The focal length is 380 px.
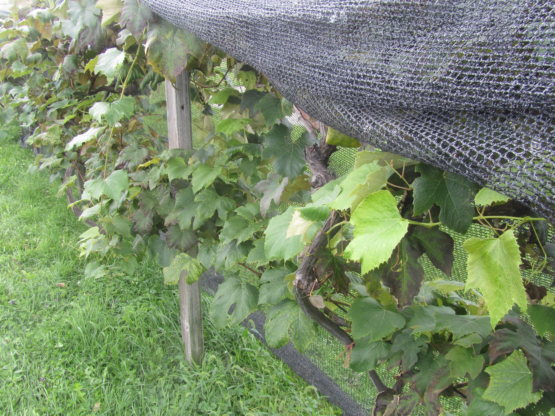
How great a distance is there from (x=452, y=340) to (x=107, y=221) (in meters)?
1.55

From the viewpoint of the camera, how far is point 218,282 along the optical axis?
2.54 m

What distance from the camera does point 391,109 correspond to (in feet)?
1.85

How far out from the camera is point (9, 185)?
4.01 meters

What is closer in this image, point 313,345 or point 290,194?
point 290,194

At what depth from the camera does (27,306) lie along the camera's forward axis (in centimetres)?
240

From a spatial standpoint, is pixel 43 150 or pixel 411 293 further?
pixel 43 150

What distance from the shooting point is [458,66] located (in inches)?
19.0

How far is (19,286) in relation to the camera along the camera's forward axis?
2.55 meters

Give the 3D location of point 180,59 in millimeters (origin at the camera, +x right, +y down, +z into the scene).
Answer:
(-283, -436, 1131)

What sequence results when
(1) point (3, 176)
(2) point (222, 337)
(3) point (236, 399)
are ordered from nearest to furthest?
(3) point (236, 399) → (2) point (222, 337) → (1) point (3, 176)

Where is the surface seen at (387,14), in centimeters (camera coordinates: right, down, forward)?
(17, -29, 58)

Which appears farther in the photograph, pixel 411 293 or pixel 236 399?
pixel 236 399

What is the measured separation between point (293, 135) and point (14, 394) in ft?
6.06

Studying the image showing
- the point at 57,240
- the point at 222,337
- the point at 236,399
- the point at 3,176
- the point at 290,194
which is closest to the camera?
the point at 290,194

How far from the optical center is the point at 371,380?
5.01ft

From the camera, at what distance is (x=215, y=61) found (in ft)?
5.24

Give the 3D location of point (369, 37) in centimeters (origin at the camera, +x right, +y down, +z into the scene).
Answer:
(14, -27, 60)

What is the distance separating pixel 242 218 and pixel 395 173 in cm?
68

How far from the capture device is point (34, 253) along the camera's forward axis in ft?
9.73

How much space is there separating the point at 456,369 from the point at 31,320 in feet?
7.98

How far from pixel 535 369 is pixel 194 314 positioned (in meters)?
1.52
